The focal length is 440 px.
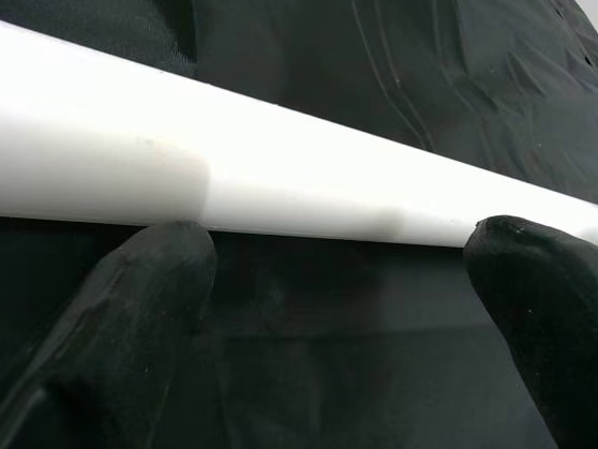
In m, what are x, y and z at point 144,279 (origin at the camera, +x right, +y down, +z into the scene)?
(-0.024, 0.009, 0.069)

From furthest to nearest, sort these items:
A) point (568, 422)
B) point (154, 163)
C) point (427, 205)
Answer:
point (427, 205)
point (154, 163)
point (568, 422)

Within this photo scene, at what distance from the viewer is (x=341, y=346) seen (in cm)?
13.3

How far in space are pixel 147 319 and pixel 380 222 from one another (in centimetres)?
7.9

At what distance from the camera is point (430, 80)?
216mm

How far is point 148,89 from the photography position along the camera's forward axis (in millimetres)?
91

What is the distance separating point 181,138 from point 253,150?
0.02 metres

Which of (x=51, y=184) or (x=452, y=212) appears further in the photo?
(x=452, y=212)

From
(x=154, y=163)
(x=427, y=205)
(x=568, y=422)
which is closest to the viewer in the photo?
(x=568, y=422)

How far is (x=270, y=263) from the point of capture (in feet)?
0.43

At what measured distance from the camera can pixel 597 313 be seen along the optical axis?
0.204 ft

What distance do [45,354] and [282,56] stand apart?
0.14m

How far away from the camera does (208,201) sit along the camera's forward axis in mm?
101

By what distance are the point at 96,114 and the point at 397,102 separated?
5.54 inches

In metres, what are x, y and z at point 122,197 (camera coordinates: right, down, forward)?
(-0.037, -0.006, 0.091)

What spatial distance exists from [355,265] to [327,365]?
3.5cm

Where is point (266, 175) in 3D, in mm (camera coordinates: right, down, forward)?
(-8, -12, 104)

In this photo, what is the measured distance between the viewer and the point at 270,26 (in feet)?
0.54

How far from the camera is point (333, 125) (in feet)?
0.40

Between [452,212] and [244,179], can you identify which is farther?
[452,212]

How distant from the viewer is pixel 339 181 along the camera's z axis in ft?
0.38

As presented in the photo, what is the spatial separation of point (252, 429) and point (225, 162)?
0.07 meters

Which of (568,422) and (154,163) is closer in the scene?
(568,422)
